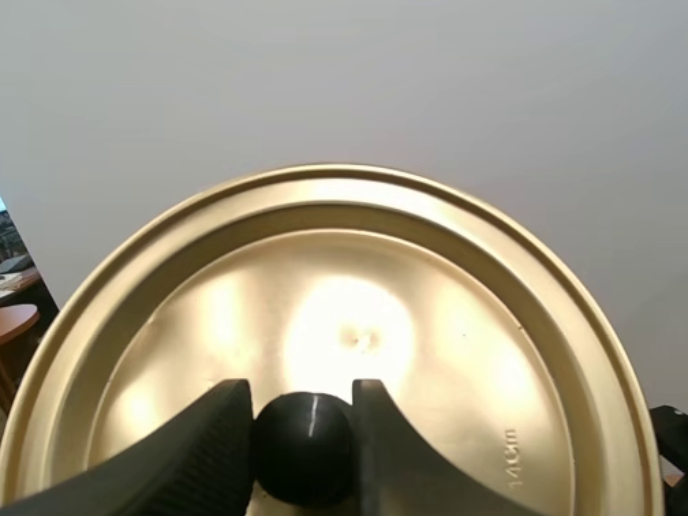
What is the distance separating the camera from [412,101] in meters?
0.52

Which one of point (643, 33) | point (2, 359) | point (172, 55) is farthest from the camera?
point (2, 359)

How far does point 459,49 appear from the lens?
49.2cm

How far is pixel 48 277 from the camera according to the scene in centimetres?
65.0

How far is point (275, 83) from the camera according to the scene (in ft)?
1.73

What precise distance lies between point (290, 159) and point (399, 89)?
0.13 metres

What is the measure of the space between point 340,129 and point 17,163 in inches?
14.38

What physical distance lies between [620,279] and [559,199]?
0.11 meters

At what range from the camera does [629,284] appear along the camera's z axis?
553 millimetres

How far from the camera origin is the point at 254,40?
51.3 cm

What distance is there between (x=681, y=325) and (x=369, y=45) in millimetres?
444

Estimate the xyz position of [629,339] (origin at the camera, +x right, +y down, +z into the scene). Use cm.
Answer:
(31.8, 9.0, 57.7)

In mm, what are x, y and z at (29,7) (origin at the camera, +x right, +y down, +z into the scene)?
(-309, -246, 529)

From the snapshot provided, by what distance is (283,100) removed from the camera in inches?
20.93

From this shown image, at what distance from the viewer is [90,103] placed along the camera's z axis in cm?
55.8

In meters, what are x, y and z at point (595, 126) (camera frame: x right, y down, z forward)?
(0.240, -0.126, 0.500)

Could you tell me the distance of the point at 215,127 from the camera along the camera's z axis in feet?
1.81

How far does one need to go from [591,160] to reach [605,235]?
8.1 centimetres

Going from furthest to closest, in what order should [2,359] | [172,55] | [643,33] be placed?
1. [2,359]
2. [172,55]
3. [643,33]

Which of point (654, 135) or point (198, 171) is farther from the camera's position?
point (198, 171)

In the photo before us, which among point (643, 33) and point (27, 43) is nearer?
point (643, 33)

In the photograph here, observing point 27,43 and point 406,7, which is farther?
point 27,43

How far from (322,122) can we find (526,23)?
0.21 metres
